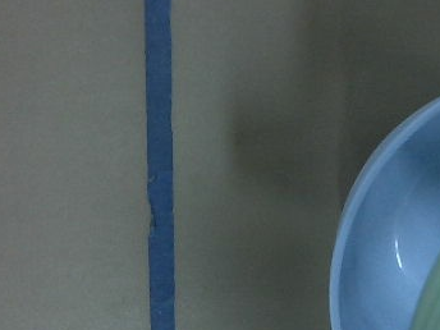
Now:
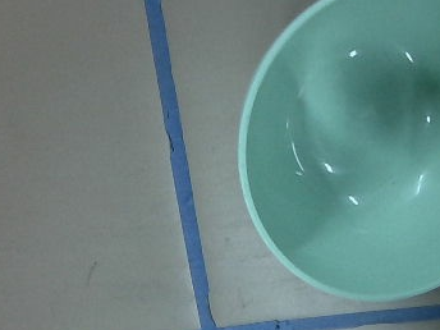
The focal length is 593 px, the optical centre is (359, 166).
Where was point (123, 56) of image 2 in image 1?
[97, 83]
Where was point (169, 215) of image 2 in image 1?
[134, 319]
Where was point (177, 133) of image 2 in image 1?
[165, 204]
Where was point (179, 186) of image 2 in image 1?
[156, 278]
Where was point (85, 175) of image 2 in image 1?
[5, 253]
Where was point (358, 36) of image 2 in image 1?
out of view
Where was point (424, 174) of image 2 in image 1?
out of view
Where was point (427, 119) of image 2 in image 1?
out of view
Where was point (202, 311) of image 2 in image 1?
out of view
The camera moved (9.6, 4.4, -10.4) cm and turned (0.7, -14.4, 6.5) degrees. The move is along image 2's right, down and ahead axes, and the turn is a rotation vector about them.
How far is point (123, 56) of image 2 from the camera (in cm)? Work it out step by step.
Same point in image 1: (97, 83)
Lens distortion: small
Corrected for the turn = (97, 83) rotated by (-0.7, 14.4, -6.5) degrees = (254, 116)
Disparity in x = 254 - 123 = 131 px
Pixels from centre = 254 - 359 = -105 px
Depth = (focal length × move right - pixels from centre × move ahead) / disparity = (593 × 9.6 - (-105) × (-10.4)) / 131 = (5692.8 - 1092) / 131 = 4600.8 / 131 = 35.1 cm
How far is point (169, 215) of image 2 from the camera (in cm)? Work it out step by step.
Same point in image 1: (134, 319)
Lens distortion: small
Corrected for the turn = (134, 319) rotated by (-0.7, 14.4, -6.5) degrees = (310, 333)
Disparity in x = 310 - 169 = 141 px
Pixels from centre = 310 - 359 = -49 px
Depth = (focal length × move right - pixels from centre × move ahead) / disparity = (593 × 9.6 - (-49) × (-10.4)) / 141 = (5692.8 - 509.6) / 141 = 5183.2 / 141 = 36.8 cm
